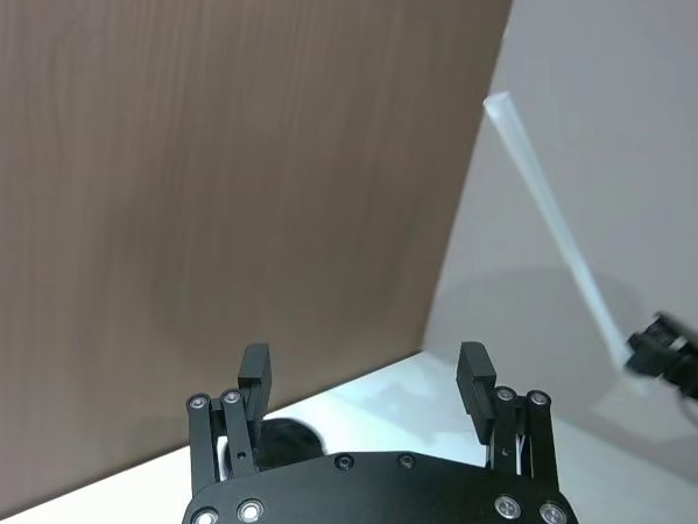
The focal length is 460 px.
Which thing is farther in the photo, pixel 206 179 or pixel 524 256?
pixel 524 256

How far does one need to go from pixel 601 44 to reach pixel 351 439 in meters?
0.668

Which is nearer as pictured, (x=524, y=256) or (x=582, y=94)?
(x=582, y=94)

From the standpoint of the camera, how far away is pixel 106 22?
12.54 inches

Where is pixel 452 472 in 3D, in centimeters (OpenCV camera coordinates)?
(3.1, 6.2, 13.4)

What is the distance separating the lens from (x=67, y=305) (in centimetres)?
36.0

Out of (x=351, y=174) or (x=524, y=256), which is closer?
(x=351, y=174)

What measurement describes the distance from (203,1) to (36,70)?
140mm

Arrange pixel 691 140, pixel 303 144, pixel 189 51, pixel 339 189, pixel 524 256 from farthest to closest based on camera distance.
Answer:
1. pixel 524 256
2. pixel 691 140
3. pixel 339 189
4. pixel 303 144
5. pixel 189 51

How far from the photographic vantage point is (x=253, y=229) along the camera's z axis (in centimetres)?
48.5

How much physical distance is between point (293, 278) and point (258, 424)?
404 millimetres

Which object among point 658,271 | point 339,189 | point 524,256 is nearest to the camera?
point 339,189

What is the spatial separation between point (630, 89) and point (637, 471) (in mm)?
551

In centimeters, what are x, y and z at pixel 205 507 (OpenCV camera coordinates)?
(-4.0, 6.8, 12.6)

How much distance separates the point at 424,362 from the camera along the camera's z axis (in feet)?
2.879

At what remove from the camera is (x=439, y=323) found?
0.888 meters

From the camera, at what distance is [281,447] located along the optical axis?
14.44 inches

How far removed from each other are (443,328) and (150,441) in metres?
0.570

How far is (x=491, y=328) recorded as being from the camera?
0.827 meters

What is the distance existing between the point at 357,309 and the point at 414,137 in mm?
265

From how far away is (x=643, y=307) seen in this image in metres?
0.679

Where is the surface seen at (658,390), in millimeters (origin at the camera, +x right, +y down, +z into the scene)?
(463, 192, 678)

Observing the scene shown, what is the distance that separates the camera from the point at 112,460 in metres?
0.439
